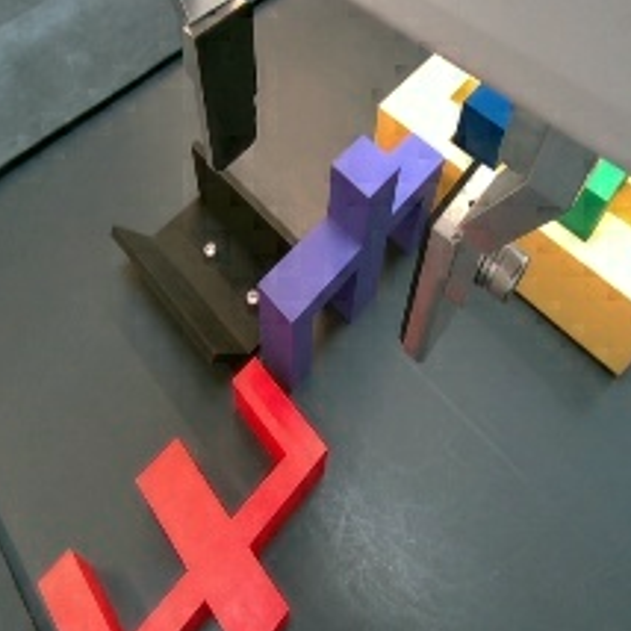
How far is the spot at (594, 293) from where the picture was taken?

The spot at (594, 293) lies at roughly 12.6 in from the camera.

So how far is the fixture located at (204, 266) from the spot at (535, 381)?

The distance from the fixture located at (204, 266) to the spot at (535, 381) is 10.0 in.

